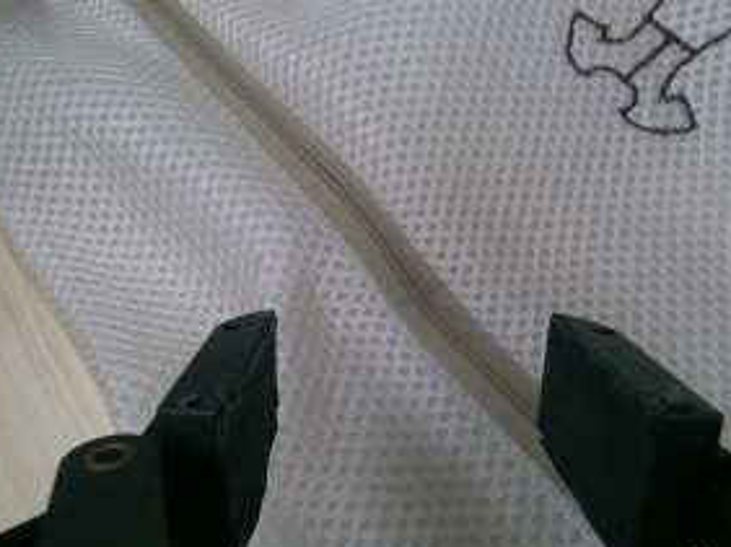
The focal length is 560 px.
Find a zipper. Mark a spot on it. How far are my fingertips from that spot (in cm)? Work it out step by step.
Where the fingertips would meet: pixel (398, 354), depth ≈ 11.2 cm
Zipper: pixel (498, 382), depth ≈ 13.1 cm
Forward = object depth - fingertip depth = 13.1 - 11.2 = 1.9 cm
Right of the fingertips ≈ 2.5 cm
Down from the fingertips ≈ 0.8 cm
Total distance = √(forward² + right² + down²) = √(1.9² + 2.5² + 0.8²) = 3.2 cm
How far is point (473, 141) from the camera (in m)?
0.15
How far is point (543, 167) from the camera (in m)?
0.15
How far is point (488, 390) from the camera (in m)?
0.13
